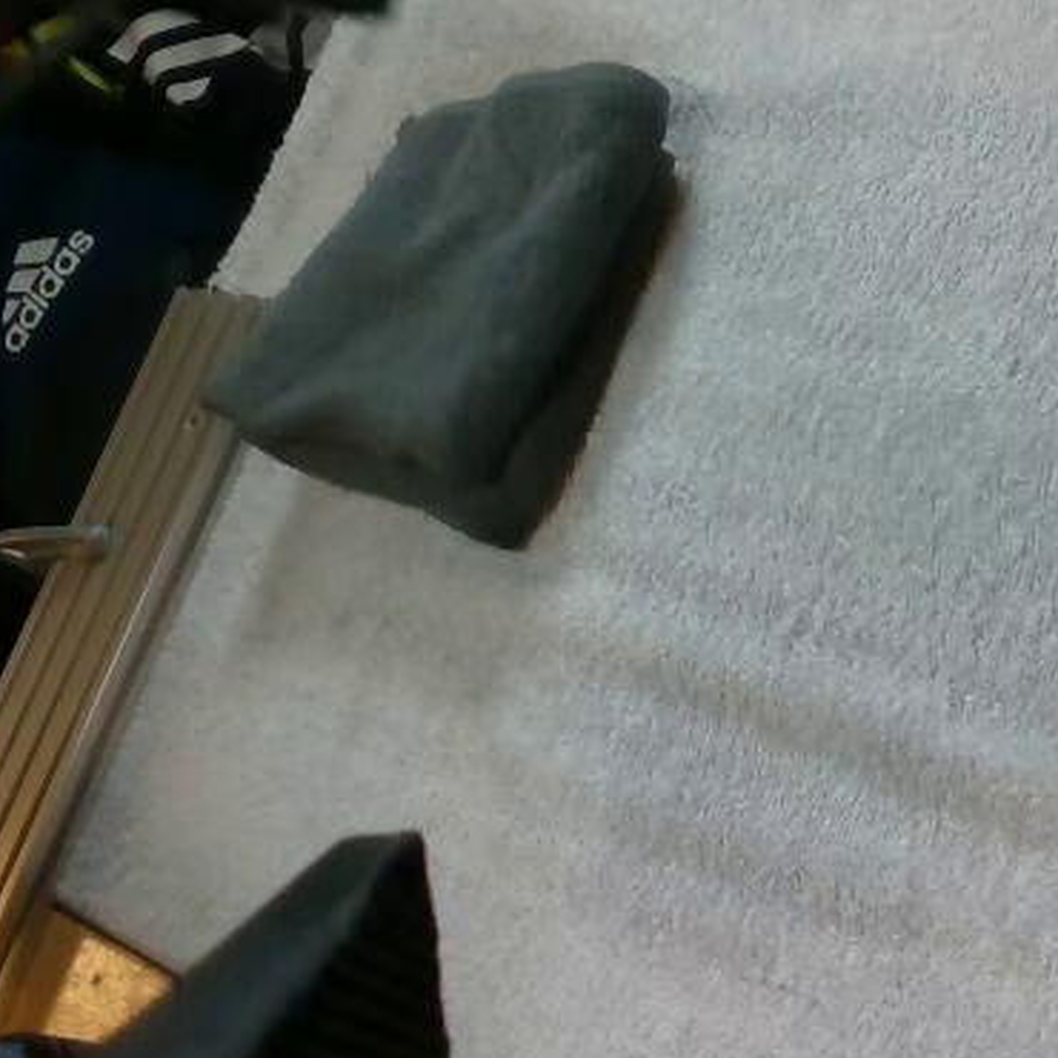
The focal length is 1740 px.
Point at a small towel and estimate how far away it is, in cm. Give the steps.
Location: (430, 367)
Edge pixels: (366, 489), (532, 75)
Size in the image = √((532 - 366)² + (489 - 75)²) = 446 px
Physical size ≈ 15.1 cm
Distance from the camera = focal length · physical size / size in the image = 1740 · 15.1 / 446 = 58.9 cm
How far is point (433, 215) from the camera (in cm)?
60.6
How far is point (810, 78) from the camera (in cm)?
57.4
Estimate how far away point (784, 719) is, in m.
0.48
